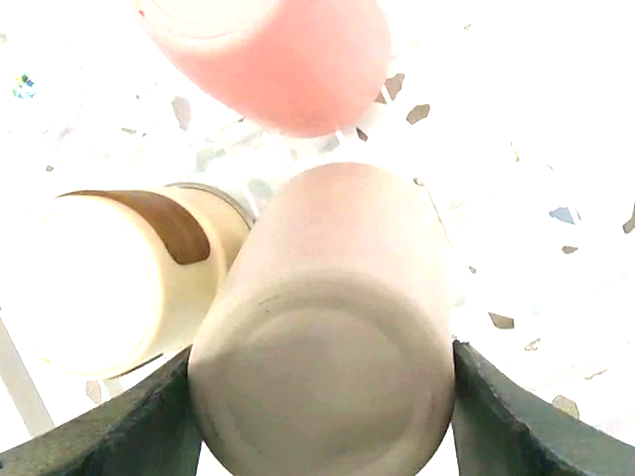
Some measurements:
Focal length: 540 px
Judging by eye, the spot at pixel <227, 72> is 15.8 centimetres from the camera.
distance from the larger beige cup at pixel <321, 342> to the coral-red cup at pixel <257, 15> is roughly 8.6 centimetres
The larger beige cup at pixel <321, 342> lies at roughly 11.4 centimetres from the camera.
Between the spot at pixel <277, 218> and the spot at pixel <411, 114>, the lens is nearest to the spot at pixel <277, 218>.
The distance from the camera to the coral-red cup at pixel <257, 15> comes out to 14.4 centimetres.
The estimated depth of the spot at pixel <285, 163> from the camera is 30.3 centimetres.
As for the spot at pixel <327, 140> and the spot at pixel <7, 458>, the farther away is the spot at pixel <327, 140>.
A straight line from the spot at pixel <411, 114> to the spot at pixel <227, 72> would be 14.8 centimetres long.
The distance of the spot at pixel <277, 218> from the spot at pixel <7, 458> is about 8.8 centimetres.
